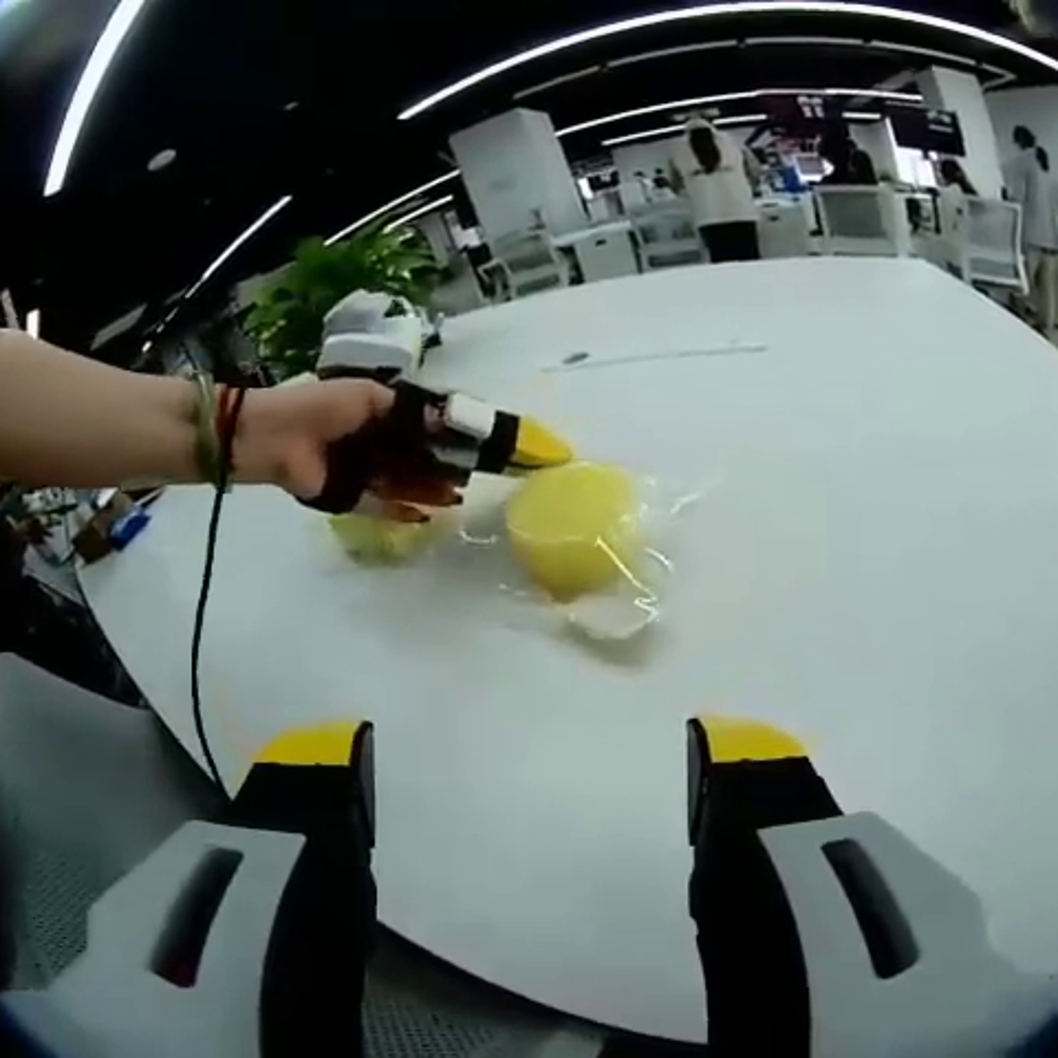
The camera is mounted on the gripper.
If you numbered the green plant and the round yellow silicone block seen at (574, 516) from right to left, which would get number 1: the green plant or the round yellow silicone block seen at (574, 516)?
the round yellow silicone block

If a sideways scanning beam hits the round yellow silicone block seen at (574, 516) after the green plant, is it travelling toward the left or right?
right

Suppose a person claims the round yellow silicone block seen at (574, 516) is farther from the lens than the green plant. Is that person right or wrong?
wrong

